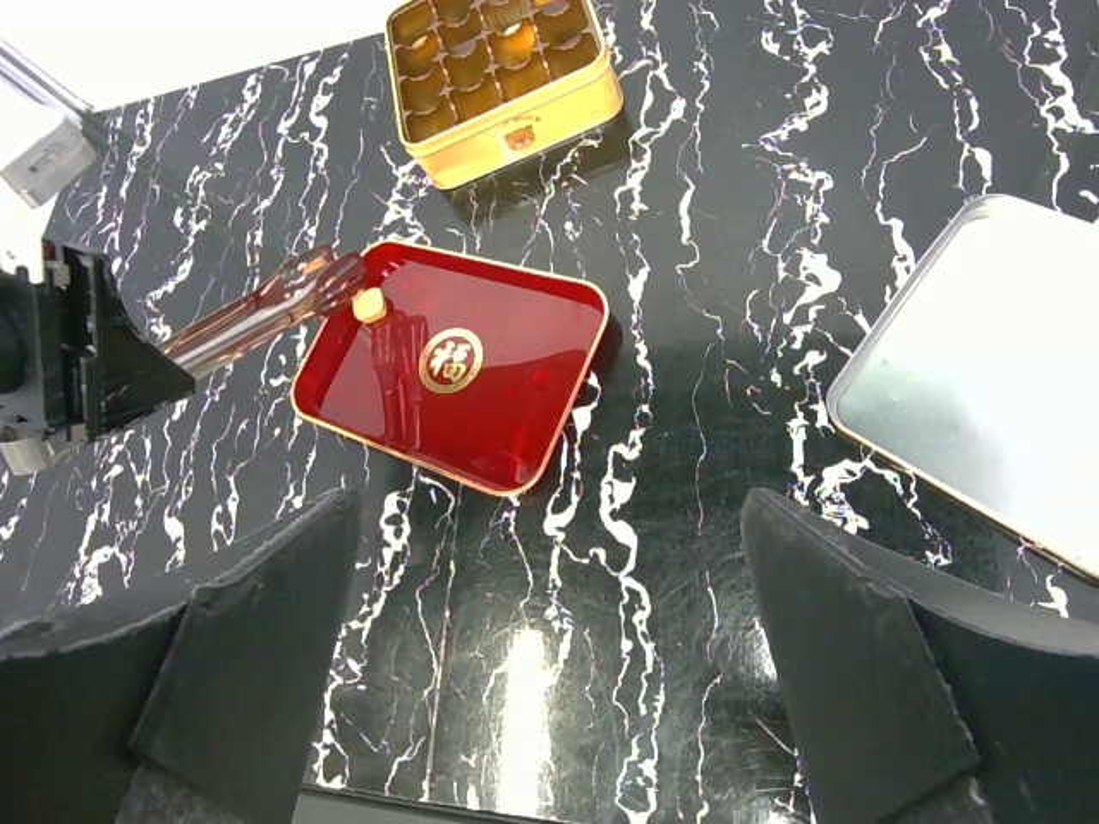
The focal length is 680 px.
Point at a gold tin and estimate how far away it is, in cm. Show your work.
Location: (498, 78)
Opposite edges: (396, 106), (603, 37)
Size in pixels = sqrt((603 - 396)**2 + (106 - 37)**2) = 218 px
Actual size ~ 18.4 cm
Depth = focal length * actual size / size in pixels = 680 * 18.4 / 218 = 57.4 cm
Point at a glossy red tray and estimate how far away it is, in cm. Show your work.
Location: (459, 385)
Opposite edges: (408, 459), (486, 261)
Size in pixels = sqrt((486 - 408)**2 + (459 - 261)**2) = 213 px
Actual size ~ 16.7 cm
Depth = focal length * actual size / size in pixels = 680 * 16.7 / 213 = 53.3 cm
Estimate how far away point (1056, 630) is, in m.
0.071
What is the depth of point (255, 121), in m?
0.725
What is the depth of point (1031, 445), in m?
0.376
